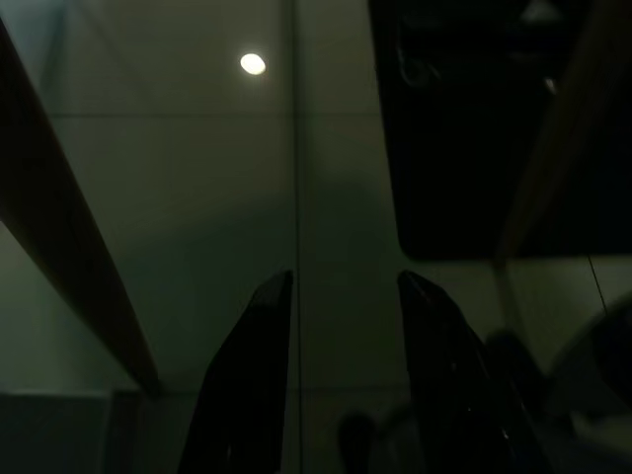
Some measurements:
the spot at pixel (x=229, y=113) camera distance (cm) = 82.7
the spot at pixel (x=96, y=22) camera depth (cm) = 87.3
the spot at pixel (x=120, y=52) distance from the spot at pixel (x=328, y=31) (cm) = 46.3
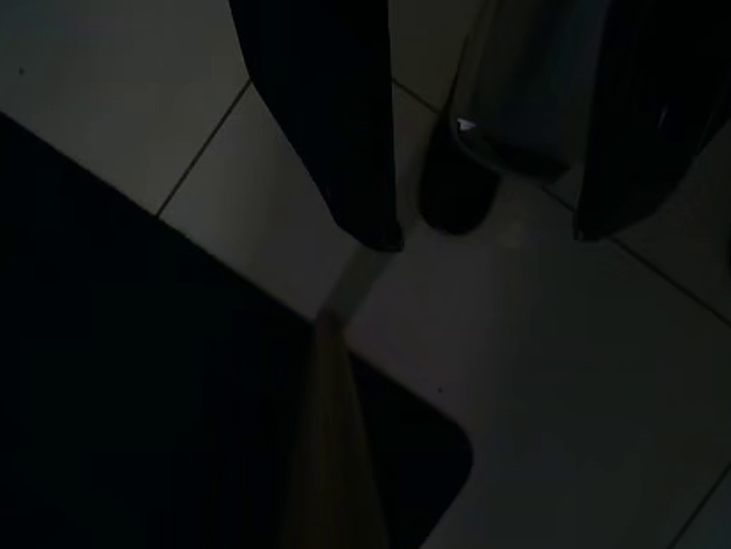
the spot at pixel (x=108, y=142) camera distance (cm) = 63.0
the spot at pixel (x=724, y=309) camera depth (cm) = 58.9
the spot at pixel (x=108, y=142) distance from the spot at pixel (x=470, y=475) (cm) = 43.1
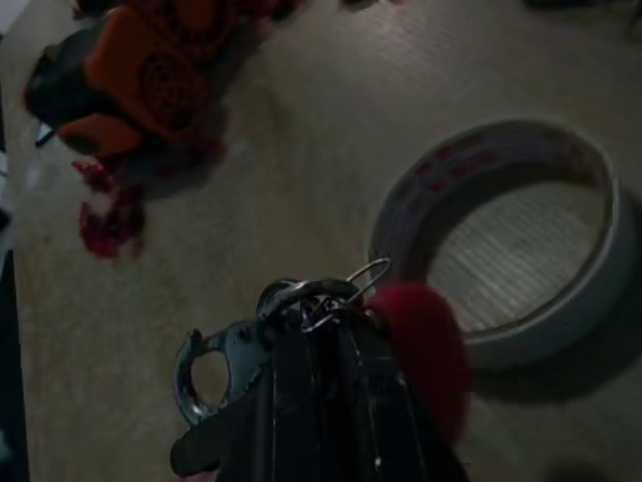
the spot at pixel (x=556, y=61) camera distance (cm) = 24.3
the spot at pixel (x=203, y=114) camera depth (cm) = 40.3
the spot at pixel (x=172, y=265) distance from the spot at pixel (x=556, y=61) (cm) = 22.2
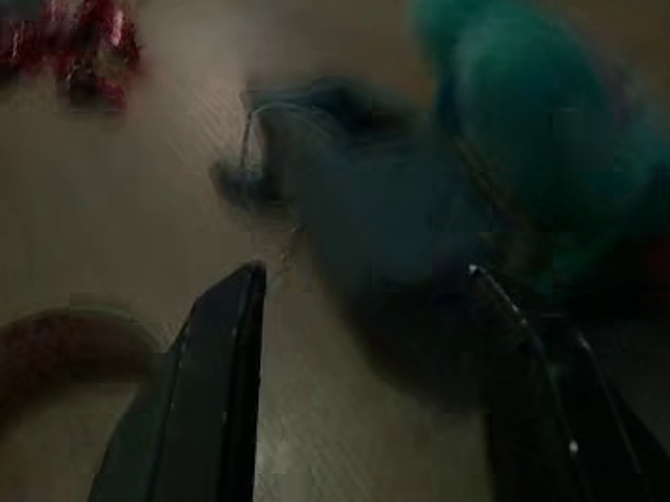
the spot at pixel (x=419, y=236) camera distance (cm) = 20.1
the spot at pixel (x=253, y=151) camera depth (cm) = 30.6
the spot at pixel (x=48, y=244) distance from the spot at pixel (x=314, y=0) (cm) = 19.5
